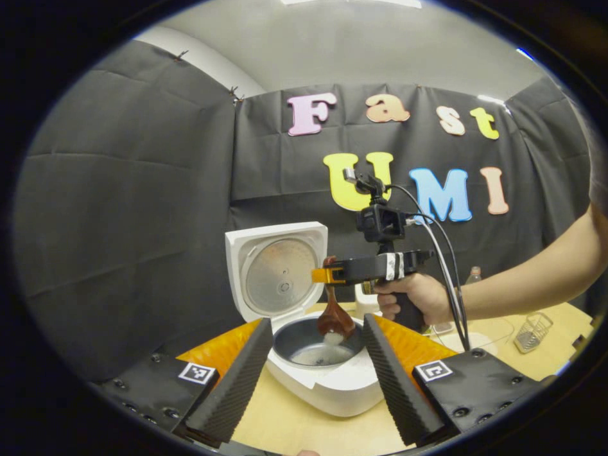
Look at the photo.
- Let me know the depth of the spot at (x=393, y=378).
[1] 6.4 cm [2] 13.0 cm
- 1
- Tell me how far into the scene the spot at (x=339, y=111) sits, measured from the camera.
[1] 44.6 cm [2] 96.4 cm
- 2
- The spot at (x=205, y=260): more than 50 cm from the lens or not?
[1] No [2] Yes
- 2
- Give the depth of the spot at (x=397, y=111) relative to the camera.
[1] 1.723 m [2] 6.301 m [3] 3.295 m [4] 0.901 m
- 4
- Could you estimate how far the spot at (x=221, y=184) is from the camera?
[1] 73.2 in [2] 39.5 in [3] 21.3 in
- 2
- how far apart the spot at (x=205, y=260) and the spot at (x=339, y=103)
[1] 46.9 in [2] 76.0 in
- 1
